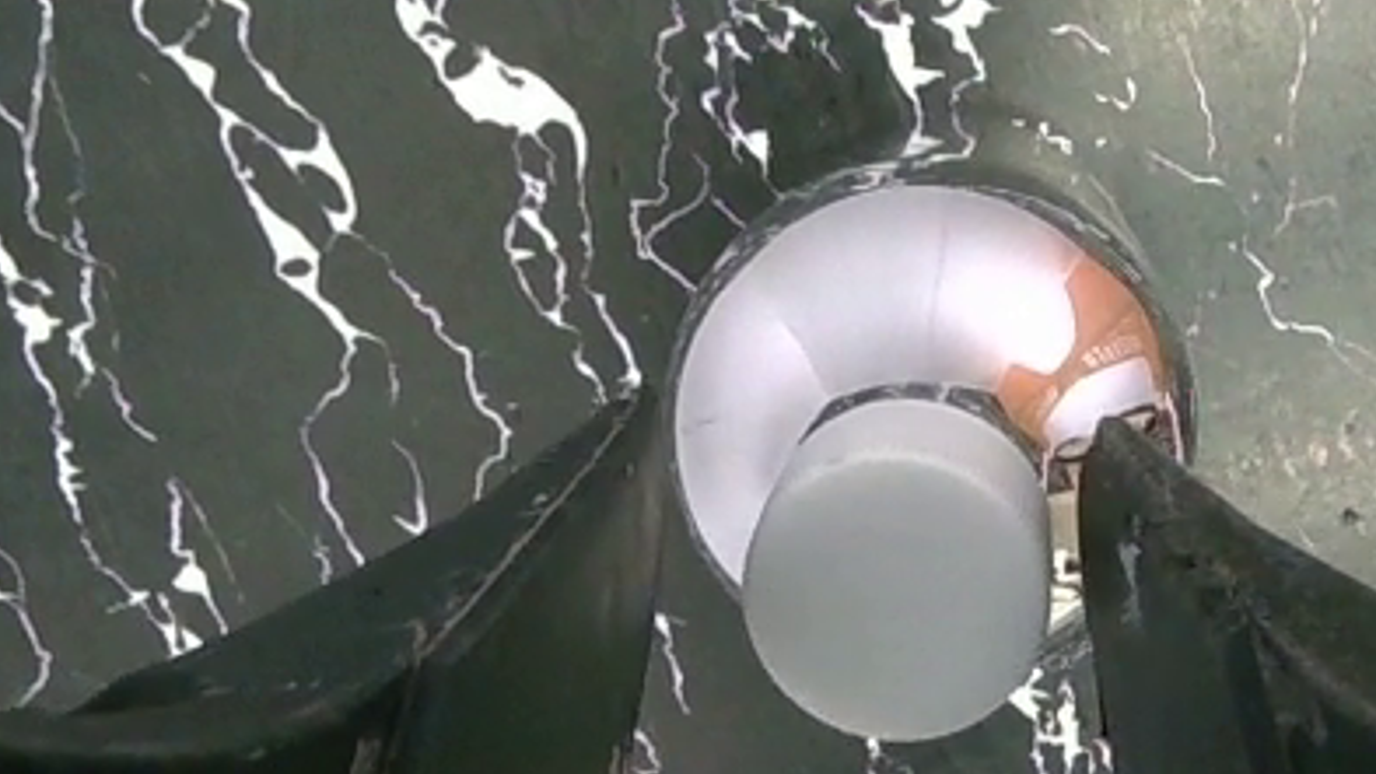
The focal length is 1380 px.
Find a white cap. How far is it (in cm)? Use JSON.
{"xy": [894, 572], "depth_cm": 13.2}
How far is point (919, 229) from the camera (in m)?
0.172
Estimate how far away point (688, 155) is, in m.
0.297
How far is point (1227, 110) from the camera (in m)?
0.285
